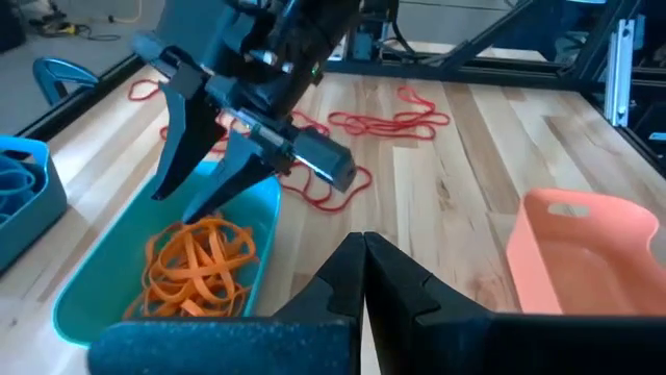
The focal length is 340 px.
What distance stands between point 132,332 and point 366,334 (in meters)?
0.228

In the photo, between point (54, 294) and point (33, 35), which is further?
point (33, 35)

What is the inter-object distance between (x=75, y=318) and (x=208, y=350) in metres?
0.215

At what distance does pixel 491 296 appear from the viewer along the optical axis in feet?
0.873

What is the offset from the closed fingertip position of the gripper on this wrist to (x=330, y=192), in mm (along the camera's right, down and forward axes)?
(-15, -17, 238)

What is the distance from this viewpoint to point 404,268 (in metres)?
0.078

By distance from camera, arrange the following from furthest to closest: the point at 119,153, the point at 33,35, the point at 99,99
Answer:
1. the point at 33,35
2. the point at 99,99
3. the point at 119,153

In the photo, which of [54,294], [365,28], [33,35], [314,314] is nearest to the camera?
[314,314]

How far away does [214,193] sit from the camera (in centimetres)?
22.2

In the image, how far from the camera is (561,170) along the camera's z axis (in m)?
0.391

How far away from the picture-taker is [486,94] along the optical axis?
0.529 metres

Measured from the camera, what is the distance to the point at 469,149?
0.415 meters

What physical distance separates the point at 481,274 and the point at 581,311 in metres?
0.074

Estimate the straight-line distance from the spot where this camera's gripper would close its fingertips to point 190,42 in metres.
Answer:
0.140

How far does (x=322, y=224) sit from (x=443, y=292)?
0.825 feet

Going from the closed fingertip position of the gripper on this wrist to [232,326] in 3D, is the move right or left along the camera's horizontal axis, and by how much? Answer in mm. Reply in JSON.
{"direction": "left", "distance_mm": 21}

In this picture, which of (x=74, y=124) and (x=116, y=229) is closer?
(x=116, y=229)

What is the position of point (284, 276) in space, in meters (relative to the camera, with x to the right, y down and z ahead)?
(-0.041, 0.070, 0.272)

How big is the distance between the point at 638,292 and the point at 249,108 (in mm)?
316

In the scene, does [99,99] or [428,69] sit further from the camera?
[428,69]

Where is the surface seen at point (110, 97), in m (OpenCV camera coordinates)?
(-0.319, -0.132, 0.474)

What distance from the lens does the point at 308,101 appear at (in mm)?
489

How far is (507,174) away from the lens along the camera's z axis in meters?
0.383

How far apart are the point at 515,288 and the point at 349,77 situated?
407 mm

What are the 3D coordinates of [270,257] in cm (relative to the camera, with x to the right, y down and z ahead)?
(-5.5, 5.7, 28.6)

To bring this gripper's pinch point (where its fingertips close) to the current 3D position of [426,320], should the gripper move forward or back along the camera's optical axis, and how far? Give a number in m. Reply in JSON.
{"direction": "back", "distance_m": 0.053}

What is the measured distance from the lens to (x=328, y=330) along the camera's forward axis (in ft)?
0.114
